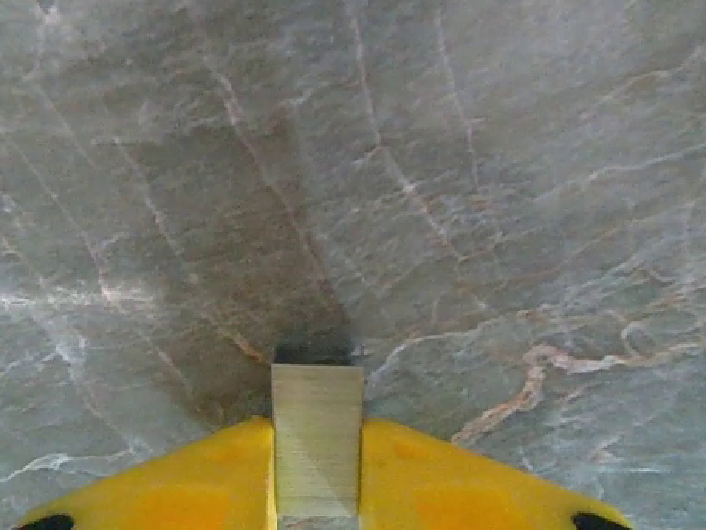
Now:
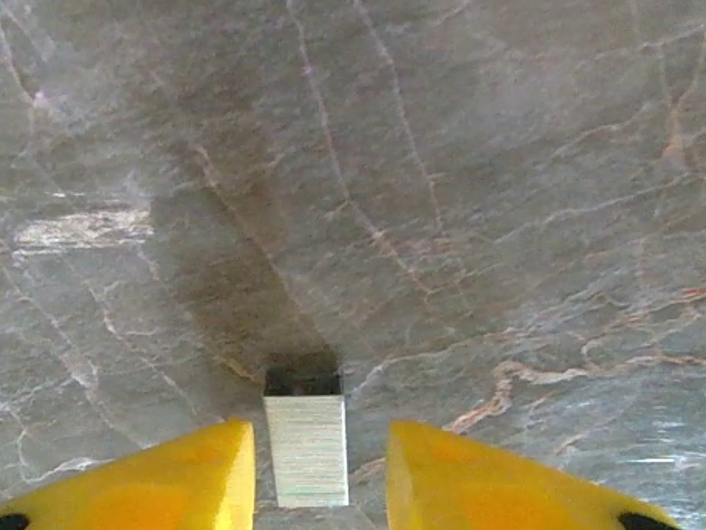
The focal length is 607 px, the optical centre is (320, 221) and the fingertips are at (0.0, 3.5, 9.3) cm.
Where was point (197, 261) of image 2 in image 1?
[209, 212]
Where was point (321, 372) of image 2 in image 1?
[336, 352]
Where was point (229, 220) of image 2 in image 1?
[248, 165]
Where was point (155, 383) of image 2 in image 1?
[149, 361]
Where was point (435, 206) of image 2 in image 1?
[472, 157]
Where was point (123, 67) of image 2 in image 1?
out of view
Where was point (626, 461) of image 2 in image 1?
[664, 470]
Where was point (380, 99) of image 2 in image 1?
[420, 32]
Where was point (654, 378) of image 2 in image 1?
[698, 370]
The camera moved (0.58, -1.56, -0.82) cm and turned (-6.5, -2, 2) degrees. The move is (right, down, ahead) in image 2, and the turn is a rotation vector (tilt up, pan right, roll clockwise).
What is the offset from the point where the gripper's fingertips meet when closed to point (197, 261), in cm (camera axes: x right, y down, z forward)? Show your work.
Same point in image 1: (209, 212)
Lens distortion: small
Without the rotation = (209, 212) rotated by (6.5, 2, -2) degrees = (229, 147)
Disparity in y = 147 - 261 = -114 px
Pixels from centre = 147 - 221 = -74 px
Depth = (focal length * move down - pixels from centre * move ahead) / disparity = (607 * (-1.56) - (-74) * (-0.82)) / (-114) = (-946.92 - 60.68) / (-114) = -1007.6 / (-114) = 8.8 cm
Right of the camera = (x - centre x) * depth / focal length = (197 - 320) * 8.8 / 607 = -1.8 cm
Down from the camera = (y - centre y) * depth / focal length = (261 - 221) * 8.8 / 607 = 0.6 cm
From the fingertips = (right, down, depth) - fingertips = (-1.8, 0.6, 8.8) - (0.0, 3.5, 9.3) = (-1.8, -2.9, -0.5) cm
Between the fingers? no
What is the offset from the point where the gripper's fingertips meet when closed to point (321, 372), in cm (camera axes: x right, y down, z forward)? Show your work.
Same point in image 1: (336, 352)
Lens distortion: small
Without the rotation = (336, 352) rotated by (6.5, 2, -2) degrees = (360, 281)
Disparity in y = 281 - 372 = -91 px
Pixels from centre = 281 - 221 = 60 px
Depth = (focal length * move down - pixels from centre * move ahead) / disparity = (607 * (-1.56) - 60 * (-0.82)) / (-91) = (-946.92 - (-49.2)) / (-91) = -897.72 / (-91) = 9.9 cm
Right of the camera = (x - centre x) * depth / focal length = (321 - 320) * 9.9 / 607 = 0.0 cm
Down from the camera = (y - centre y) * depth / focal length = (372 - 221) * 9.9 / 607 = 2.5 cm
From the fingertips = (right, down, depth) - fingertips = (0.0, 2.5, 9.9) - (0.0, 3.5, 9.3) = (0.0, -1.0, 0.6) cm
Between the fingers? maybe
